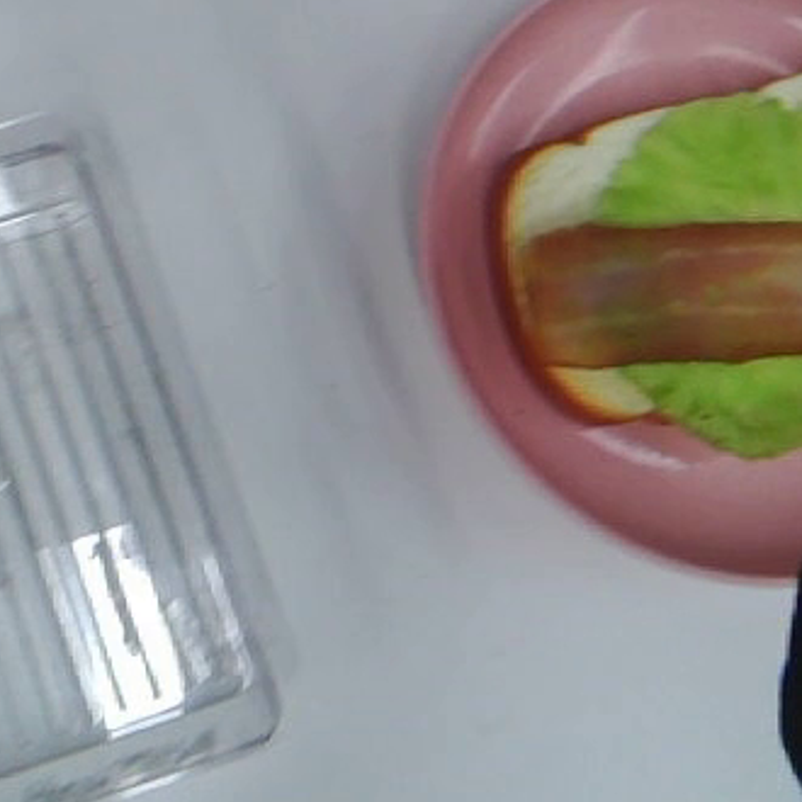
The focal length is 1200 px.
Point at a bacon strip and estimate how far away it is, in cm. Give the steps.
Position in the image: (730, 292)
Edges: (721, 223), (724, 359)
Span in pixels = √((724 − 721)² + (359 − 223)²) = 136 px
True span ≈ 4.3 cm
Depth = focal length × true span ÷ span in pixels = 1200 × 4.3 ÷ 136 = 37.9 cm
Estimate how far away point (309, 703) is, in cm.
39.0
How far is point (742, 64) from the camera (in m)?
0.414
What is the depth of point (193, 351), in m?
0.399
